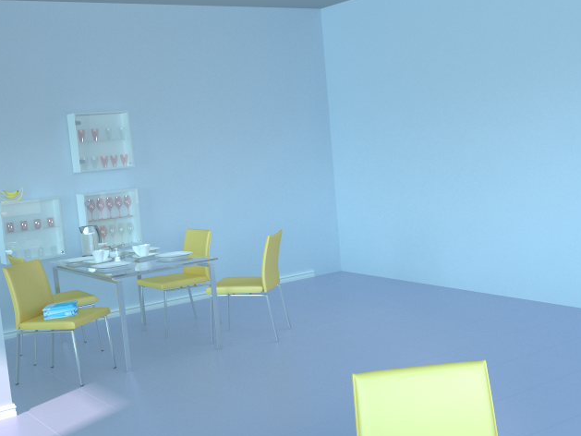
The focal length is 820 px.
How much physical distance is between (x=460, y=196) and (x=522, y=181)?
657 millimetres

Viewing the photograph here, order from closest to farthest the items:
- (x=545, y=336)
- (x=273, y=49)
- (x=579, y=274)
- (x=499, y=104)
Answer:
1. (x=545, y=336)
2. (x=579, y=274)
3. (x=499, y=104)
4. (x=273, y=49)

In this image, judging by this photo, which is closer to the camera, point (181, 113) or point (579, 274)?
point (579, 274)

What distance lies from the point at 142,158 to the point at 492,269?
9.65 feet

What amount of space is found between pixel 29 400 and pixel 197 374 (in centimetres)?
93

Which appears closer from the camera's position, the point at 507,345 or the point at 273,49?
the point at 507,345

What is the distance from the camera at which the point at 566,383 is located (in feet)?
13.1

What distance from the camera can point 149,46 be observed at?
676 cm

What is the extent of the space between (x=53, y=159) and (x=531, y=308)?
372cm

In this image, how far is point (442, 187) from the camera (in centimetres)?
659

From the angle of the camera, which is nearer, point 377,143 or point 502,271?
point 502,271

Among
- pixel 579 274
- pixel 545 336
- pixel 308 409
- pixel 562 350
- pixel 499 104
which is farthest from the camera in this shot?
pixel 499 104

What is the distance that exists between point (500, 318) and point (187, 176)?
9.61 feet

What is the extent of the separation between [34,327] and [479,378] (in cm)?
335

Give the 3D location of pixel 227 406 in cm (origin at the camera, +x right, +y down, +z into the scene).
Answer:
(-31, 95, 409)

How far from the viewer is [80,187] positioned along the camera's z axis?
6.46 m

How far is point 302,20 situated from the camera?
25.0 feet

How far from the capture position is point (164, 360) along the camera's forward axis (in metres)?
5.11

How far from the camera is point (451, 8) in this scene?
6345 millimetres

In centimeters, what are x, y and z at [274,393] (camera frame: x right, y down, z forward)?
(-8, 91, 425)

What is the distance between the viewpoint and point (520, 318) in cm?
541

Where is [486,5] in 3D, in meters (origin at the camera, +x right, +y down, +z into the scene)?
(1.44, -1.57, 6.05)

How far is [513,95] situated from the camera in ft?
19.2
